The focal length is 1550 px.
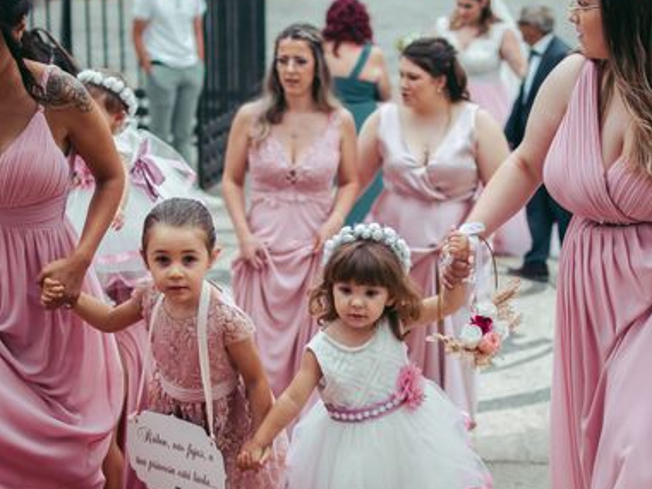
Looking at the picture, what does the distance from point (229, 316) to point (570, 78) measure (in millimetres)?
1163

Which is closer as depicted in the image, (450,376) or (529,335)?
(450,376)

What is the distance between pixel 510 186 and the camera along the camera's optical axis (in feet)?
15.0

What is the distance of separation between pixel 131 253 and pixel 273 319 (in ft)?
3.55

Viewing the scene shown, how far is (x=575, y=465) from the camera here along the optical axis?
438cm

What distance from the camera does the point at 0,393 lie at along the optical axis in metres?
4.29

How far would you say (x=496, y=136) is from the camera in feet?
21.6

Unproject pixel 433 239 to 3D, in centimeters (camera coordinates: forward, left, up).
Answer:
(655, -45, 2)

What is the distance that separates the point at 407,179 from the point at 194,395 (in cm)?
248

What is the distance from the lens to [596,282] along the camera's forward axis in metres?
4.24

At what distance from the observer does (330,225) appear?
6.65m

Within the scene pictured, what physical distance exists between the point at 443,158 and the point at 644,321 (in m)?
2.46

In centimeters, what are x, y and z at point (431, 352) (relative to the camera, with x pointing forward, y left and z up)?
(645, -44, -45)

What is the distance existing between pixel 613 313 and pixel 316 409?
88cm

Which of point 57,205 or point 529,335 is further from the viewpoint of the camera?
point 529,335

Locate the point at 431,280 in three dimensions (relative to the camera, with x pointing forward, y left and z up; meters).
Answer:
(6.51, -0.44, -0.15)

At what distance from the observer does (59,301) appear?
4.37 metres

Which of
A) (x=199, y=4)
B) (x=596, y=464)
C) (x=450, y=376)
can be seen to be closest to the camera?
(x=596, y=464)

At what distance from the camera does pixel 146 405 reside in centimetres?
454

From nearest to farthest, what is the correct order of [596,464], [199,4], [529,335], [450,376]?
[596,464] → [450,376] → [529,335] → [199,4]

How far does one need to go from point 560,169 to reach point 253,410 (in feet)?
3.54

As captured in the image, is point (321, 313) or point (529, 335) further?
point (529, 335)

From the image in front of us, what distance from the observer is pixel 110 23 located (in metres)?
20.2
